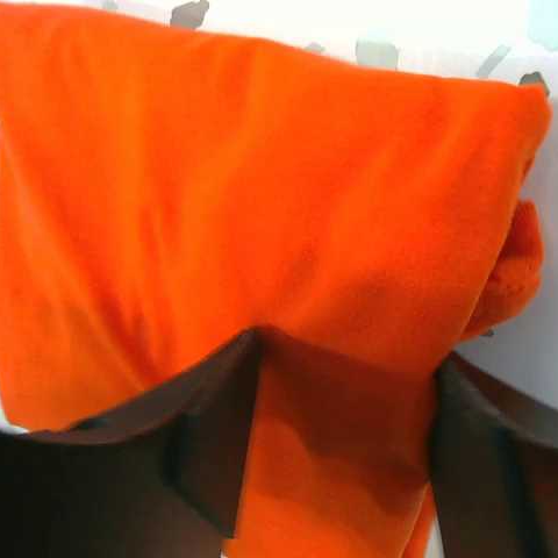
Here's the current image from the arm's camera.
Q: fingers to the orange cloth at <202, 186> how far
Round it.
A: Approximately 0.07 m.
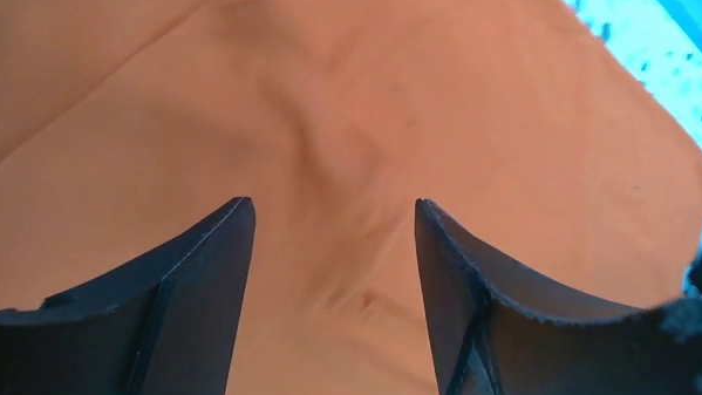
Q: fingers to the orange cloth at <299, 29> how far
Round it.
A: Approximately 0.12 m.
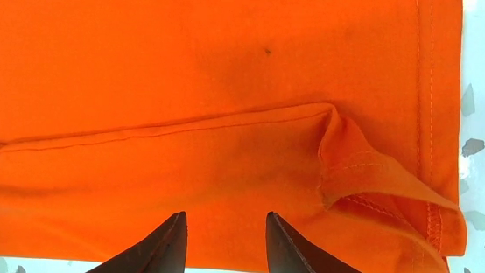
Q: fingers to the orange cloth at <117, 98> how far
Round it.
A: Approximately 0.11 m.
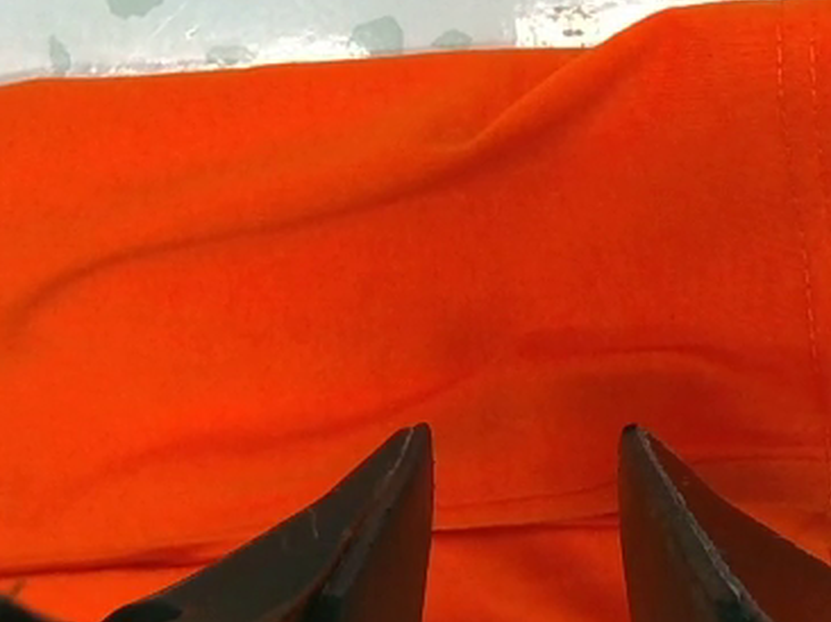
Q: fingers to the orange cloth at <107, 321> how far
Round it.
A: Approximately 0.11 m.
